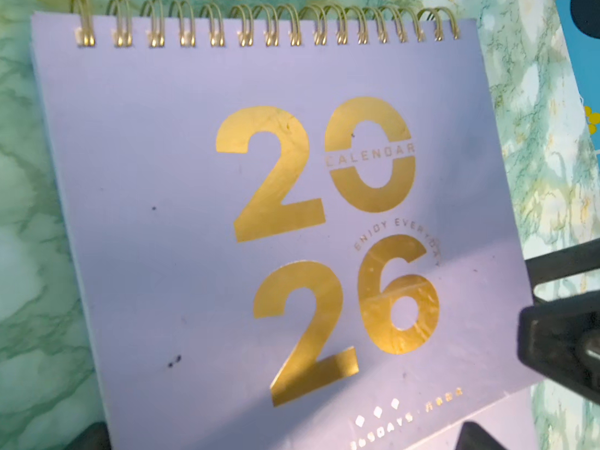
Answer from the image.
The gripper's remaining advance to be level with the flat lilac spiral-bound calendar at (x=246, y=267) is 3 centimeters.
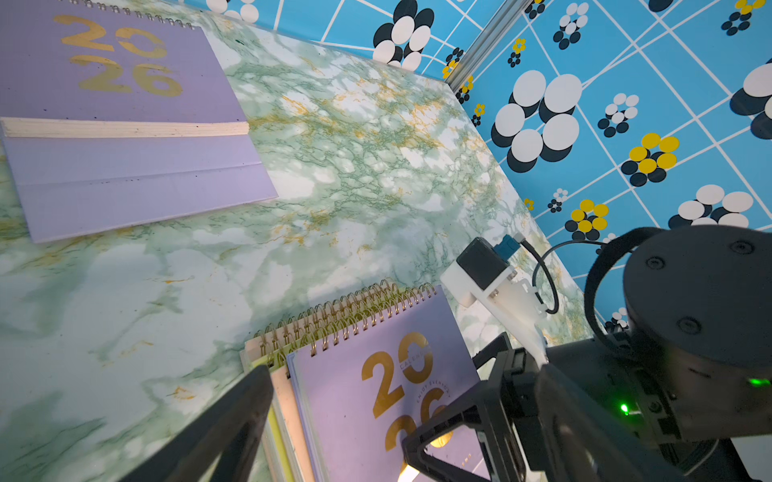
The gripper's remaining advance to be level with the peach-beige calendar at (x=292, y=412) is 4 centimeters.
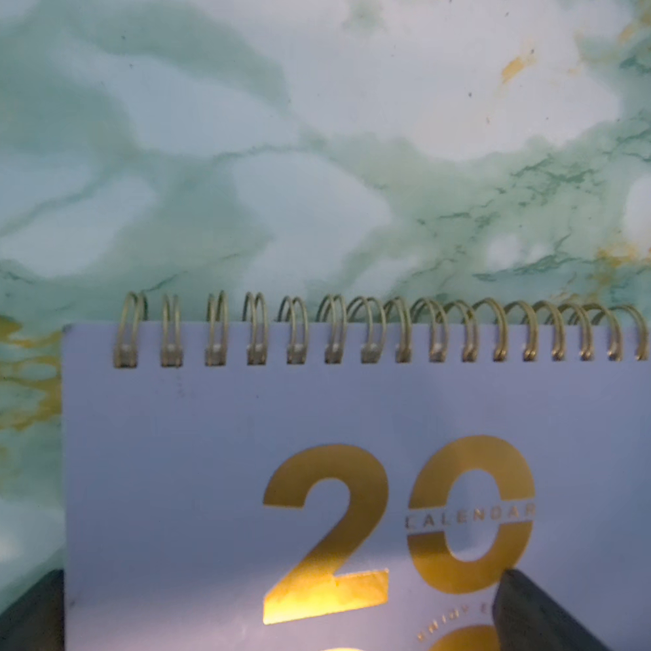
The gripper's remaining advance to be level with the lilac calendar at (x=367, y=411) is 2 centimeters.
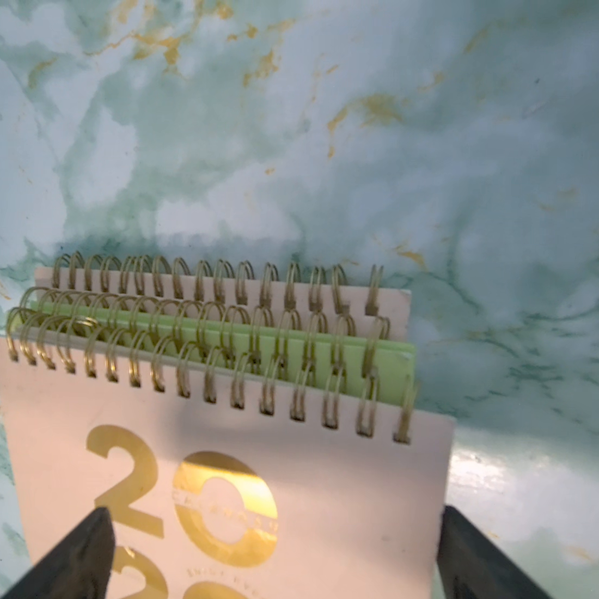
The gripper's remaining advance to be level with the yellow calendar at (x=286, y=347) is 3 centimeters.
